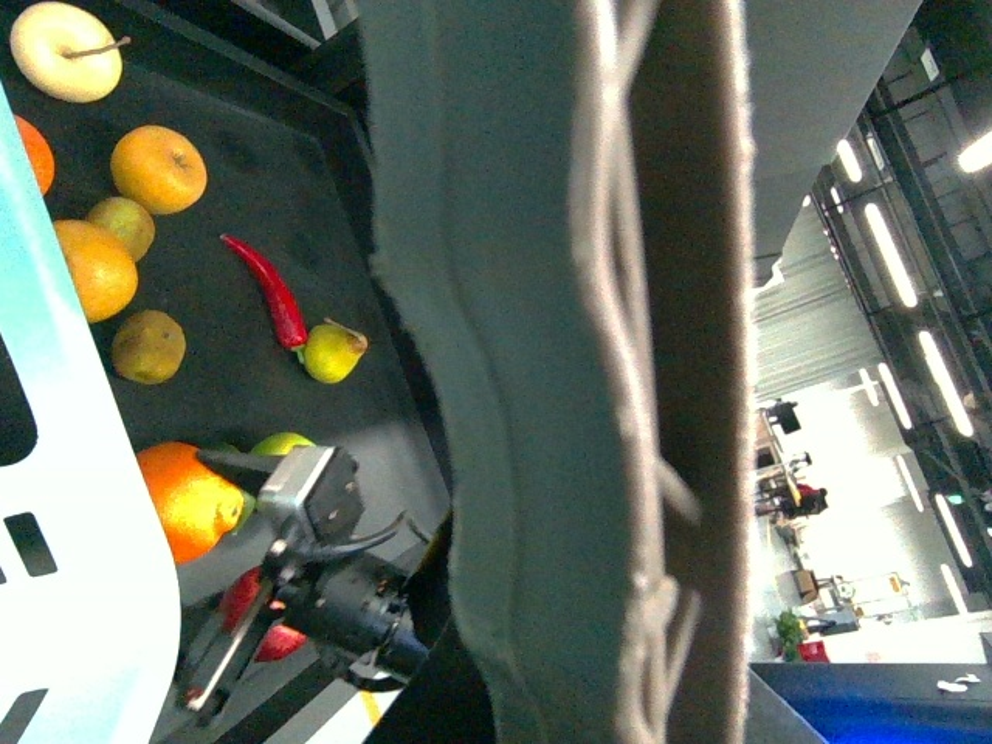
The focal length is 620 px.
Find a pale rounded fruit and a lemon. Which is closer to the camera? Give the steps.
Pale rounded fruit: pixel (157, 166), depth: about 57.0 cm
Lemon: pixel (335, 347), depth: about 73.7 cm
Comparison: 57.0 < 73.7
Closer to the camera: pale rounded fruit
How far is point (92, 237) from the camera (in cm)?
47.4
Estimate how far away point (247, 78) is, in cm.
76.2
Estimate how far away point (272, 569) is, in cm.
41.1
